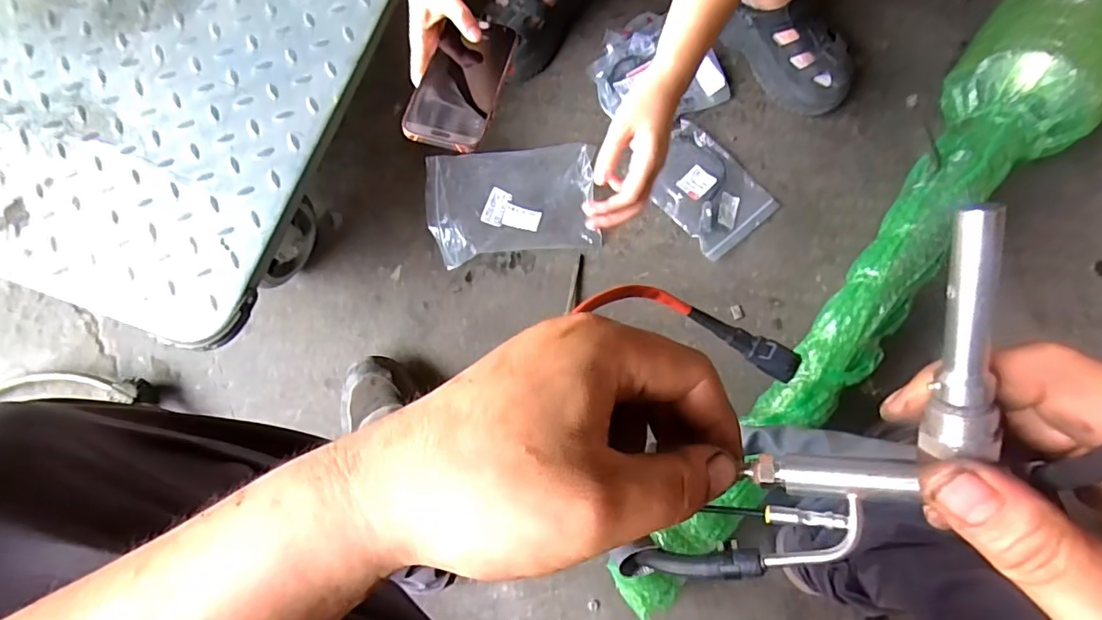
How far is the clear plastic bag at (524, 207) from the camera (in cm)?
75.2
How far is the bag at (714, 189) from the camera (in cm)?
76.6
